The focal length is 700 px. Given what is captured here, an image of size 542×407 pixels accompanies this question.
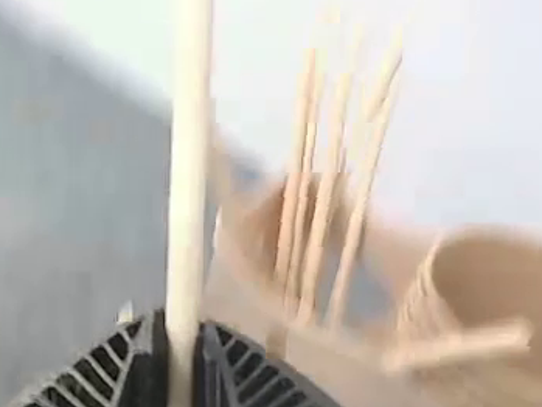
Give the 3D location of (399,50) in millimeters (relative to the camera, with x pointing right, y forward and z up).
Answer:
(96, 528, 114)

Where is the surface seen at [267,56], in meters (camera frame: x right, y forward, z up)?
(-0.003, 0.604, 0.127)

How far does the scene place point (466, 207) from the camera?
55.9 centimetres

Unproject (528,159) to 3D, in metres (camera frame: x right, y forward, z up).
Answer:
(0.183, 0.512, 0.032)

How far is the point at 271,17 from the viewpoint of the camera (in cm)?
58.4

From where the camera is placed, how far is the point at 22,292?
409mm

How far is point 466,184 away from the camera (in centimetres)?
55.0

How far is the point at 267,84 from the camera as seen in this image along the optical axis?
24.26 inches

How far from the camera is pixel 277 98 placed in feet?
2.024

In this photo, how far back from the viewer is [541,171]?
51.1 cm

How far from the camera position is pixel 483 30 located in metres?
0.489

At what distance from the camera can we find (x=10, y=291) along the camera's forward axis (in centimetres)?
40.7
